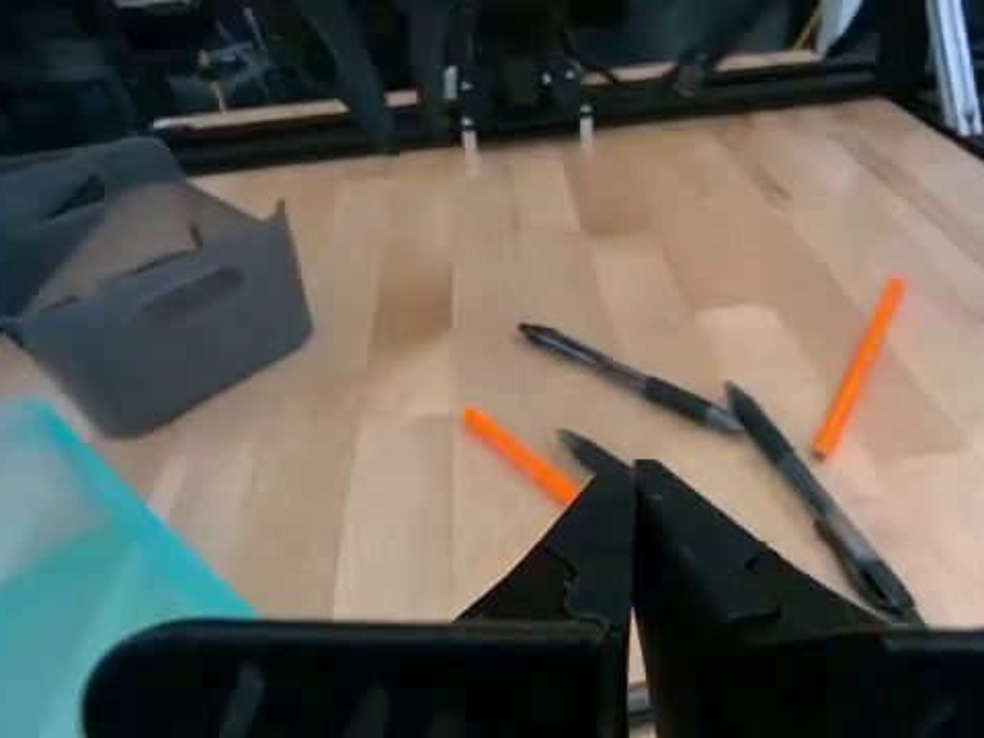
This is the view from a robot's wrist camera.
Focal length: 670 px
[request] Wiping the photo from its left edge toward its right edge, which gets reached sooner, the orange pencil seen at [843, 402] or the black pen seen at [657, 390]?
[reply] the black pen
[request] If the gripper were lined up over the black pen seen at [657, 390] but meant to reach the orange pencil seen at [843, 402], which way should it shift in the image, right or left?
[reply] right
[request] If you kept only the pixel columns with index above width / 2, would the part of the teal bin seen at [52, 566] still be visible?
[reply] no
